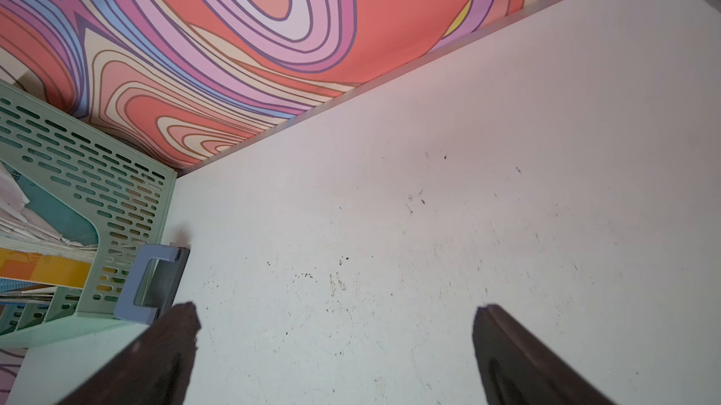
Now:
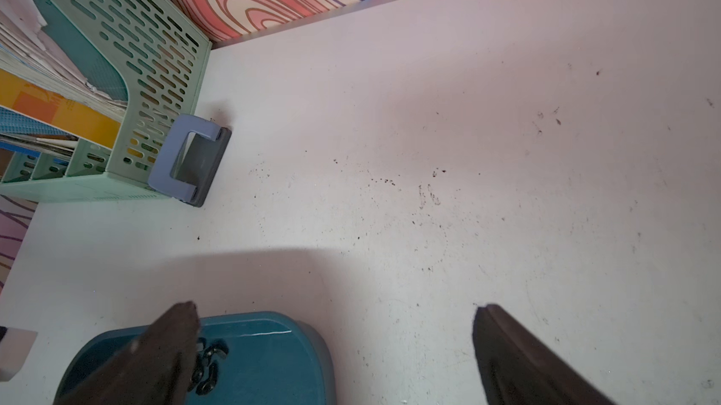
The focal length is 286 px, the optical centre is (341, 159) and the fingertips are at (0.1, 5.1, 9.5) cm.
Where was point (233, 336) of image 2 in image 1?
out of view
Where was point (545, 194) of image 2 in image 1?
[419, 266]
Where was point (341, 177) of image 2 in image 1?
[272, 277]
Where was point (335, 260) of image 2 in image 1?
[269, 359]
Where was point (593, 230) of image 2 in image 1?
[455, 292]
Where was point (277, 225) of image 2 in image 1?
[224, 333]
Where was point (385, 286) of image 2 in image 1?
[308, 377]
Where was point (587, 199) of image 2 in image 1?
[448, 265]
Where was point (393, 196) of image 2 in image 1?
[311, 288]
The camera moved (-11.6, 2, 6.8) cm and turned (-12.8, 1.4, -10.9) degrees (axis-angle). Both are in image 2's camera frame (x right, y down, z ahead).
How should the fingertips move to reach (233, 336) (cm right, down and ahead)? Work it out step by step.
Same point in image 1: out of view, so can't triangulate
Depth ≈ 29.5 cm
Right of the camera ≈ -11.1 cm
Down from the camera ≈ 17.1 cm
Offset = (right, down, depth) − fingertips = (-11.1, 17.1, 29.5) − (0.1, 5.1, 9.5) = (-11.2, 12.0, 20.0) cm
Between the fingers? no
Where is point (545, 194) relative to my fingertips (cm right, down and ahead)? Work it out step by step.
Same point in image 1: (419, 266)
Lens distortion: small
Corrected for the turn = (419, 266) rotated by (12.8, -1.4, 10.9) degrees = (393, 209)
Disparity in x = 393 − 545 = -152 px
Pixels from centre = 393 − 341 = 52 px
Depth = (focal length × move right − pixels from centre × move ahead) / disparity = (286 × (-11.6) − 52 × 6.8) / (-152) = (-3317.6 − 353.6) / (-152) = -3671.2 / (-152) = 24.2 cm
Right of the camera ≈ 17.4 cm
Down from the camera ≈ 2.8 cm
Offset = (right, down, depth) − fingertips = (17.4, 2.8, 24.2) − (0.1, 5.1, 9.5) = (17.3, -2.3, 14.7) cm
Between the fingers? no
